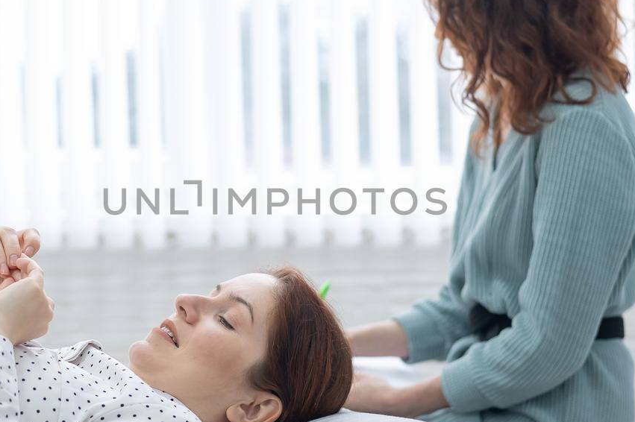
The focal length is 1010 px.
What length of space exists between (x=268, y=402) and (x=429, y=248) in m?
1.50

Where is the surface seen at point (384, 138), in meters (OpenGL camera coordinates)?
(0.19, 0.20, -2.80)

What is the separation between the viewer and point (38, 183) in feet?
9.44

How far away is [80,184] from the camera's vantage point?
2.88 metres

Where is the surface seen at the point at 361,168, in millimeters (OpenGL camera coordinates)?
(124, 120, -2869)

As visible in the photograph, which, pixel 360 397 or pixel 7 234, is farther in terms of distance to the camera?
pixel 360 397

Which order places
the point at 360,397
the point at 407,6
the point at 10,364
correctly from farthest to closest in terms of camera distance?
1. the point at 407,6
2. the point at 360,397
3. the point at 10,364

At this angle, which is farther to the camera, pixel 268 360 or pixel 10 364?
pixel 268 360

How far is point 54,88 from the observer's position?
290cm

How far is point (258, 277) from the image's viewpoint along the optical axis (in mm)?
1505

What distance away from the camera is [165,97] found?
2.90m

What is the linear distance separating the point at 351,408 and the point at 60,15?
170 cm

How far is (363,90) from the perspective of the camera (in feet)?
9.31

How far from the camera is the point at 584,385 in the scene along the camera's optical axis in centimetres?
167

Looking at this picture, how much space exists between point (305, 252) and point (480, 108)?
1.19 metres

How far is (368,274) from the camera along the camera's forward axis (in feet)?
9.48

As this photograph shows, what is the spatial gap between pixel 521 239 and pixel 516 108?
22cm

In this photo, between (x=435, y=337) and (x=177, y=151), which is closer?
(x=435, y=337)

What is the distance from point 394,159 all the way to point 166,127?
0.66m

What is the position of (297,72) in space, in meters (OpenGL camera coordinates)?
(-0.06, 0.39, -2.82)

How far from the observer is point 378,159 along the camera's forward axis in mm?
2806

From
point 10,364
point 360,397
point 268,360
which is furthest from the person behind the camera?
point 360,397

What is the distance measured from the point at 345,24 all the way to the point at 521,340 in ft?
4.66
